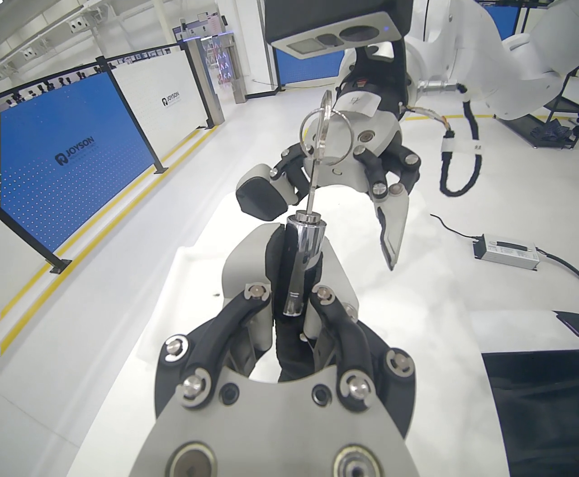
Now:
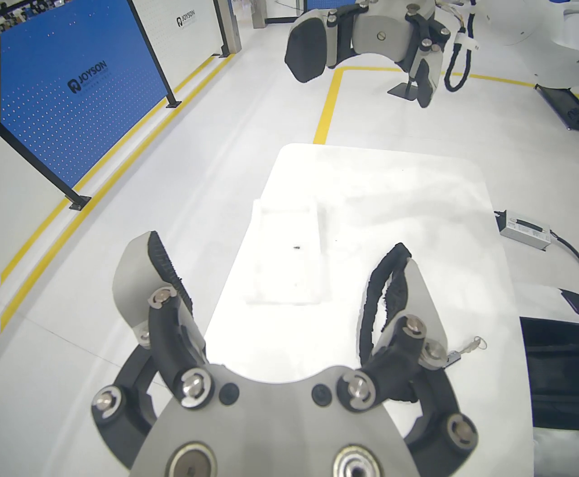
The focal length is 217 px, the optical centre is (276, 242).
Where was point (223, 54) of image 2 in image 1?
[208, 126]
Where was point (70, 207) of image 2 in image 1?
[51, 271]
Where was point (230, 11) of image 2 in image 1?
[212, 91]
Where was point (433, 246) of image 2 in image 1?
[370, 280]
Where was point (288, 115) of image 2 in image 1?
hidden
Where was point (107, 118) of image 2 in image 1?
[93, 185]
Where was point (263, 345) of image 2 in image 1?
hidden
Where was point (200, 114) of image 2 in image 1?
[183, 177]
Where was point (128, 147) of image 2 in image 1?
[114, 211]
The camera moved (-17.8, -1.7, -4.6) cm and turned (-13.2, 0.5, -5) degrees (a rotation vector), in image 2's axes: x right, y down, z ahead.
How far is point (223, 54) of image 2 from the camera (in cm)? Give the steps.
Match in image 1: (208, 126)
Lens distortion: too large to triangulate
Depth ≈ 301.9 cm
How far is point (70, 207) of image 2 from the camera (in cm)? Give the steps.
Match in image 1: (51, 271)
Lens distortion: too large to triangulate
Depth ≈ 169.2 cm
